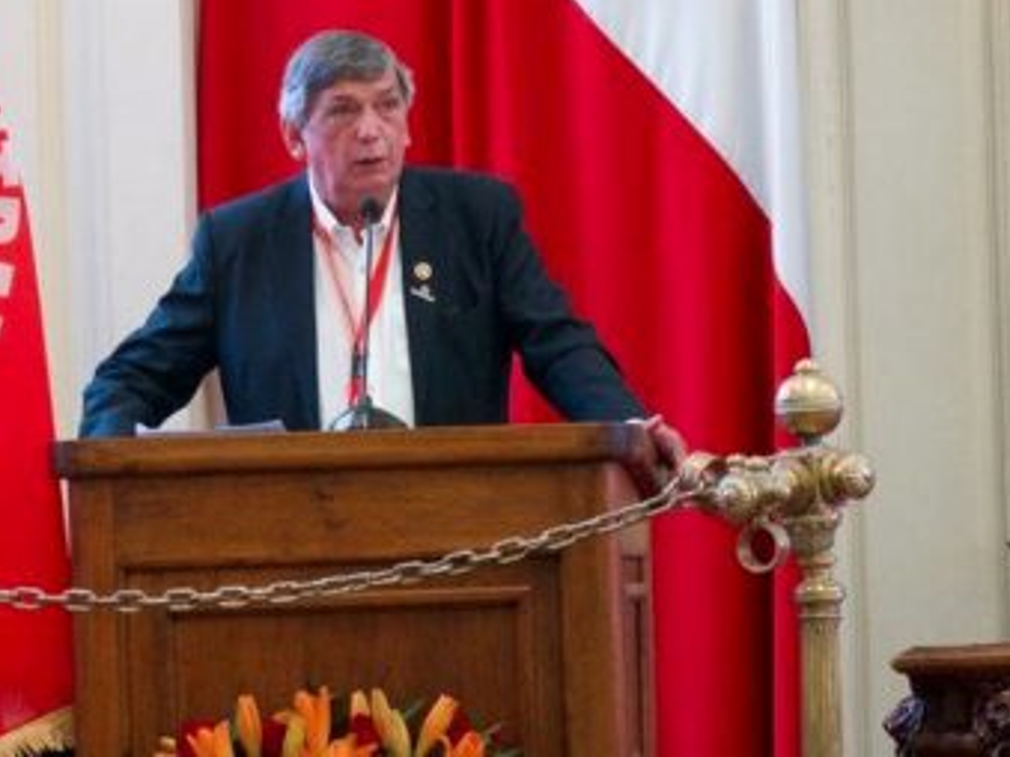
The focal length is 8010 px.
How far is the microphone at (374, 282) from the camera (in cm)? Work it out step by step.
Edge pixels: (370, 199), (370, 430)
Real size across the view ≈ 29.4 cm
Size in pixels = 430 - 199 = 231 px
Depth = focal length * real size / size in pixels = 8010 * 29.4 / 231 = 1019.5 cm
